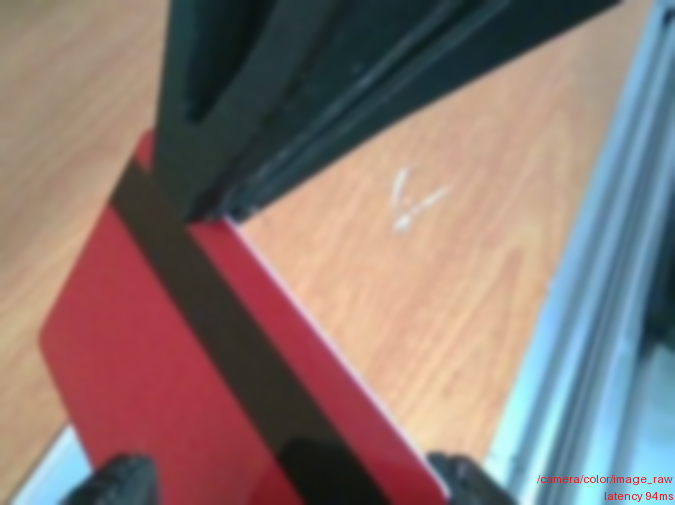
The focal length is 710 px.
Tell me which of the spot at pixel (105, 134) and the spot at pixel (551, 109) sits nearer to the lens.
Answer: The spot at pixel (105, 134)
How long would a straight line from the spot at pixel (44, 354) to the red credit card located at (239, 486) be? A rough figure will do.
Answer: 6 cm
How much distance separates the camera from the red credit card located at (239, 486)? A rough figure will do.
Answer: 10 cm
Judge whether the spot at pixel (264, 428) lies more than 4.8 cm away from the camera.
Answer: Yes
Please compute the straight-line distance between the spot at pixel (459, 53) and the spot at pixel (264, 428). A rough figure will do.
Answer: 6 cm
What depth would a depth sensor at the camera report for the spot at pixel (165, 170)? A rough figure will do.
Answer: 11 cm
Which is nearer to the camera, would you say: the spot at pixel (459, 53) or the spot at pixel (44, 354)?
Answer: The spot at pixel (459, 53)
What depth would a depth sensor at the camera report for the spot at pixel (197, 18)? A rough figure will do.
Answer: 10 cm
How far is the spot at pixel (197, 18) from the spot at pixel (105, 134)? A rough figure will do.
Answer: 20 cm
